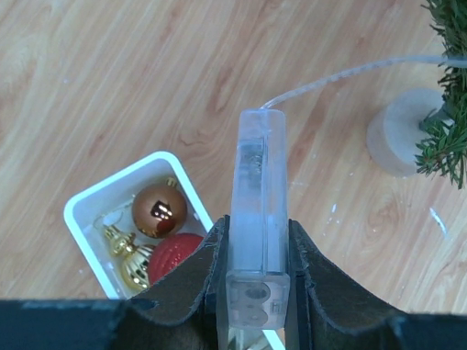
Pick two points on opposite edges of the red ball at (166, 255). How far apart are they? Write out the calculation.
Physical span ≈ 4.3 cm
Opposite edges: (147, 271), (193, 234)
Span in pixels = √((193 - 147)² + (271 - 234)²) = 59 px
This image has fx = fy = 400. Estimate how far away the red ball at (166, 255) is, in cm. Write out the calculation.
Distance from the camera = focal length · physical span / span in pixels = 400 · 4.3 / 59 = 29.2 cm
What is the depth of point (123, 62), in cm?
39.1
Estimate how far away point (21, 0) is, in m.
0.39
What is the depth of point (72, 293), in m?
0.36
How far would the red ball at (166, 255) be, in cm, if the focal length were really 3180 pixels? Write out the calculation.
Distance from the camera = focal length · physical span / span in pixels = 3180 · 4.3 / 59 = 231.8 cm
